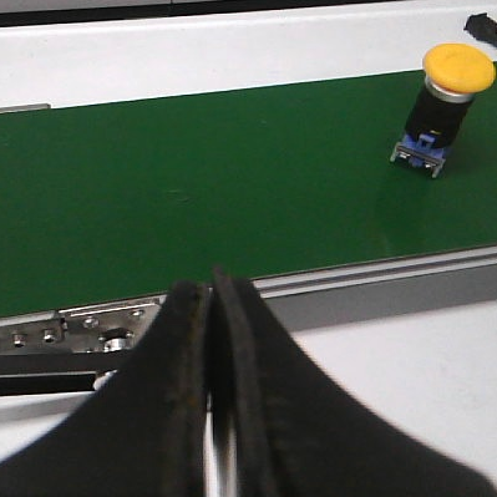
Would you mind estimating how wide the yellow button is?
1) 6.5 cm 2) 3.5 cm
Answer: 2) 3.5 cm
